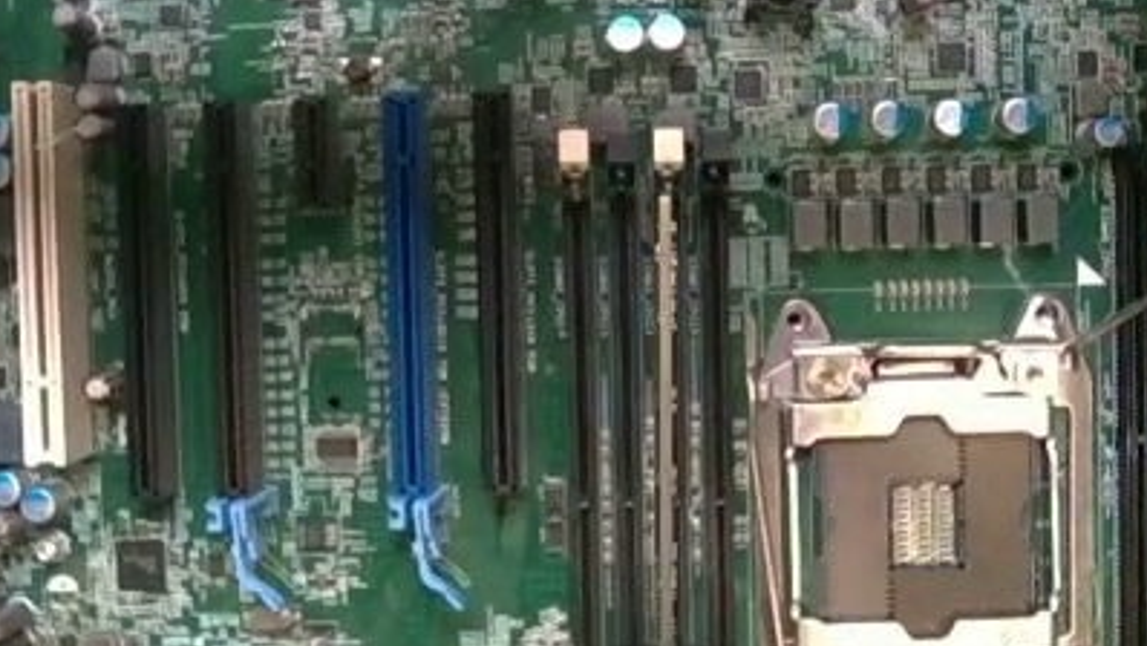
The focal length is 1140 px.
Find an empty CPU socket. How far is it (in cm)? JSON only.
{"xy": [920, 517], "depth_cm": 25.9}
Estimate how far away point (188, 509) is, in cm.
26.6
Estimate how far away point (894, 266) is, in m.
0.259
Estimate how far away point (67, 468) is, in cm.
26.6
